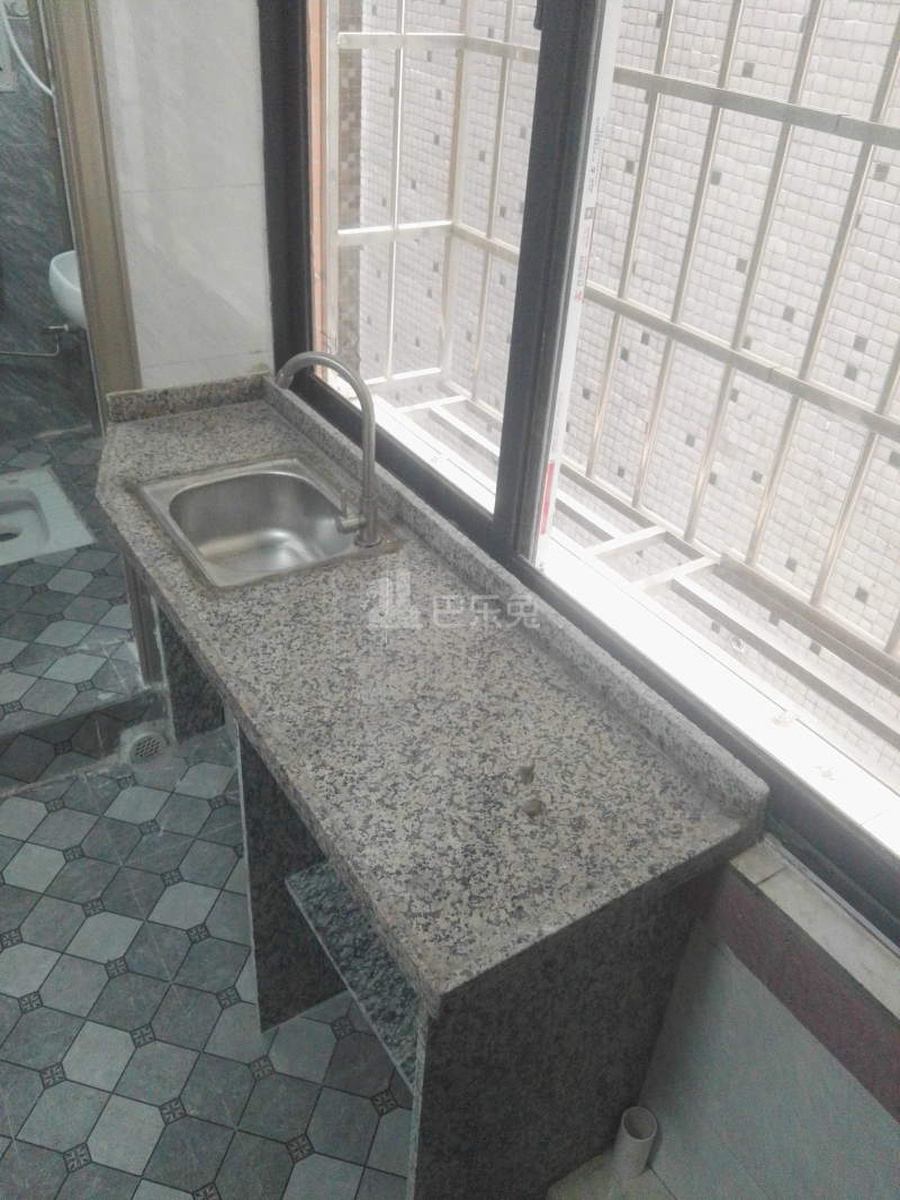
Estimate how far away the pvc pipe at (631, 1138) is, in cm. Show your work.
Opposite edges: (644, 1107), (624, 1180)
Physical size ≈ 11.1 cm
Size in pixels = sqrt((644 - 624)^2 + (1180 - 1107)^2) = 76 px
Focal length ≈ 970 px
Depth = focal length * physical size / size in pixels = 970 * 11.1 / 76 = 141.7 cm
